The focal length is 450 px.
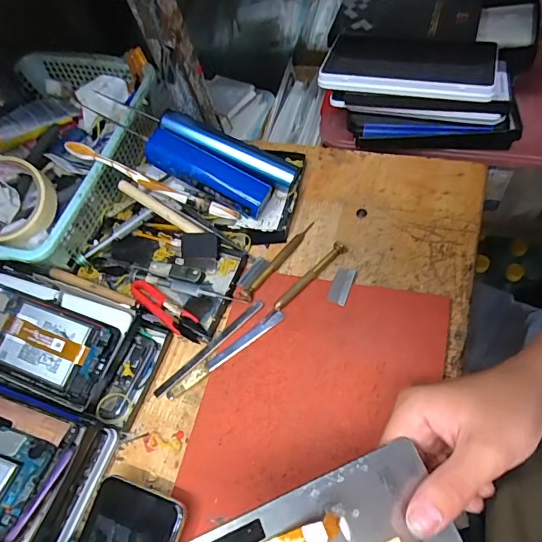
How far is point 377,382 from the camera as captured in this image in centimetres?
37.3

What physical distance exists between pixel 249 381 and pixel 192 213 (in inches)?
7.71

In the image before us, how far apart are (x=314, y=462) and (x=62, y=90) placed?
512 millimetres

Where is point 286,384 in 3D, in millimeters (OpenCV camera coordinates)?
(14, 101, 389)

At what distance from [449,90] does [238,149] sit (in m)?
0.220

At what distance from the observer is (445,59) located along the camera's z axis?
0.488 meters

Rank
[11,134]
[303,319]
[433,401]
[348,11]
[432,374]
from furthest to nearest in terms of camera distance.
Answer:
[348,11] → [11,134] → [303,319] → [432,374] → [433,401]

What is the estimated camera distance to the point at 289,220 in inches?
18.24

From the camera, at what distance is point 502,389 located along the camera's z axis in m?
0.275

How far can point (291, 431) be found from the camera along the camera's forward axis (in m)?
0.370

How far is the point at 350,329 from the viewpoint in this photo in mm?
396

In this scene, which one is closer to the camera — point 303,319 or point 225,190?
point 303,319

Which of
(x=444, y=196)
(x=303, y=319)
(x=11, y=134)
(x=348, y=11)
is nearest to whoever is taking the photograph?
(x=303, y=319)

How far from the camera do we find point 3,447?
0.343m

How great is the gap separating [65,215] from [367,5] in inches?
17.28

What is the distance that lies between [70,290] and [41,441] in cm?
15.1

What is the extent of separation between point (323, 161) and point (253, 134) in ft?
0.741

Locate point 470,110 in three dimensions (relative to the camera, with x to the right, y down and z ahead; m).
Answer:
(0.204, -0.164, 0.456)

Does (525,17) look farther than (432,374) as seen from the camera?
Yes

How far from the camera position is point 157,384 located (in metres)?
0.419

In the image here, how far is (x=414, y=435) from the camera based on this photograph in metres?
0.276

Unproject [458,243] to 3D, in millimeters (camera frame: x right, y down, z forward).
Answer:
(183, -26, 426)

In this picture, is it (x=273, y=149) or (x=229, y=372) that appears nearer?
(x=229, y=372)
